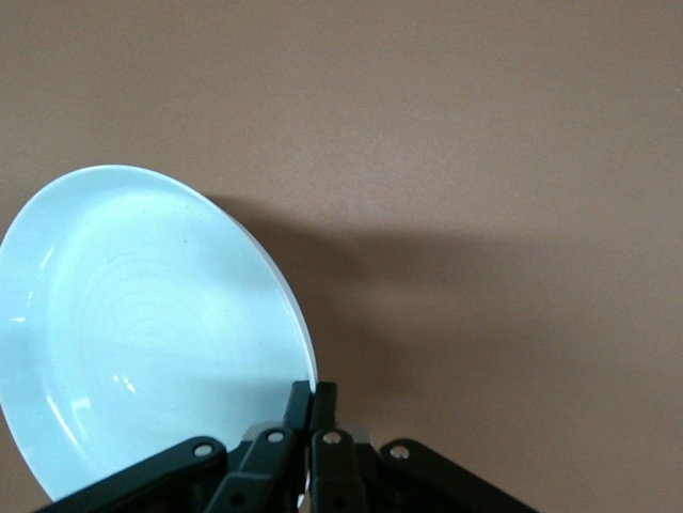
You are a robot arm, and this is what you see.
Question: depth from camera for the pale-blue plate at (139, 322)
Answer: Approximately 19.0 centimeters

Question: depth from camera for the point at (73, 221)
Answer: Approximately 18.2 centimeters

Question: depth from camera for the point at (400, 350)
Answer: Approximately 24.9 centimeters

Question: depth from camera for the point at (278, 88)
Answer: Approximately 23.9 centimeters

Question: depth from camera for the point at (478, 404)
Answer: Approximately 24.9 centimeters

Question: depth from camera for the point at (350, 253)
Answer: Approximately 24.6 centimeters

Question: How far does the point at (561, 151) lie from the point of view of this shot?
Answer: Approximately 22.9 centimeters

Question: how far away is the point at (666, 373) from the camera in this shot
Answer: Approximately 23.7 centimeters

